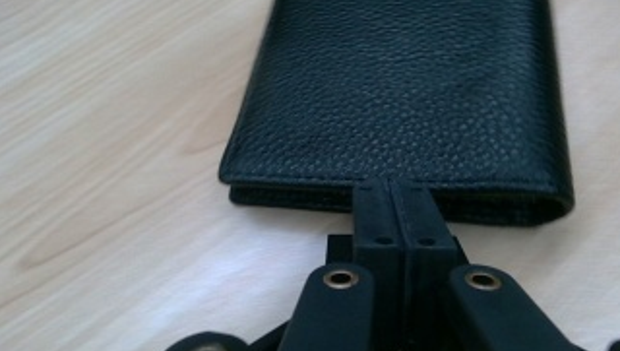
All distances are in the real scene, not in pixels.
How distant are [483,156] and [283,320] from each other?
0.064 m

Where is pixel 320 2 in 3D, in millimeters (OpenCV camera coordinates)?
(4, -62, 154)

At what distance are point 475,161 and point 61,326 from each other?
0.394ft

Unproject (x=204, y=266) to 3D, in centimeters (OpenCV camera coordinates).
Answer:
(-3.0, 2.6, 12.3)

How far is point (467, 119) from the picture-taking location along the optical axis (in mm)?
100

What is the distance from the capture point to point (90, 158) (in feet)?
0.500

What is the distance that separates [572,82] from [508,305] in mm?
101

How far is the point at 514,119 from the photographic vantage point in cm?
10.2

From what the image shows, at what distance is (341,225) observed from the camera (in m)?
0.103

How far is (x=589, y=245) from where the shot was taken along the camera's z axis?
0.104 m

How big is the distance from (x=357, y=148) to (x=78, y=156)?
10.5cm

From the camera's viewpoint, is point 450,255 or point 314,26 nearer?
point 450,255

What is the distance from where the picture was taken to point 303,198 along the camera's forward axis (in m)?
0.112

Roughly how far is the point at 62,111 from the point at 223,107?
64mm

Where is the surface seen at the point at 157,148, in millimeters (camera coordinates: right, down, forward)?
(-52, -9, 149)

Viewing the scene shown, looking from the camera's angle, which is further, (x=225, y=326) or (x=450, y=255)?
(x=225, y=326)

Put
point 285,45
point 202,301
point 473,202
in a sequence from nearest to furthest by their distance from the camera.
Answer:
1. point 473,202
2. point 202,301
3. point 285,45

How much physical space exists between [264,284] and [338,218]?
0.098 ft

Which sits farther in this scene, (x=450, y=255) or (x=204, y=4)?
(x=204, y=4)

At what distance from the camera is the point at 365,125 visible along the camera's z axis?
0.108 m

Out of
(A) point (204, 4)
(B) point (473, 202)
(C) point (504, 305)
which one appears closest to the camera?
(C) point (504, 305)

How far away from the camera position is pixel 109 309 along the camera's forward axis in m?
0.122

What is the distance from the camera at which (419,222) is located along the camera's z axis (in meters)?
0.082
